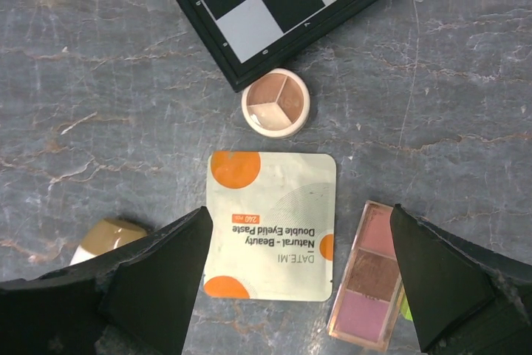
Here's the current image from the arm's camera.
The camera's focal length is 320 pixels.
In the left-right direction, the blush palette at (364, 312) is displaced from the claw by 0.05 m right.
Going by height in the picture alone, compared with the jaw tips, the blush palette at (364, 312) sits lower.
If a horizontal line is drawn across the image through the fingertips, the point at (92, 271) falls below it.
